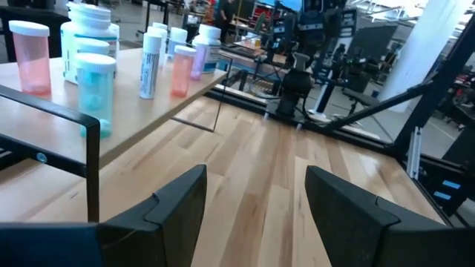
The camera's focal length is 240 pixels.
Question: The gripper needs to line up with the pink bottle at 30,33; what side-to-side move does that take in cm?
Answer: left: 18.7

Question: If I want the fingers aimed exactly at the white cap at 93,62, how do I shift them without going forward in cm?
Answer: left: 10.9; up: 4.7

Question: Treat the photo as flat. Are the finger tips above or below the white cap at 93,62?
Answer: below

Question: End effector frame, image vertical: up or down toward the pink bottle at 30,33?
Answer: up

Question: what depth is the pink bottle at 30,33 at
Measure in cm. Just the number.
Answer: 20.1

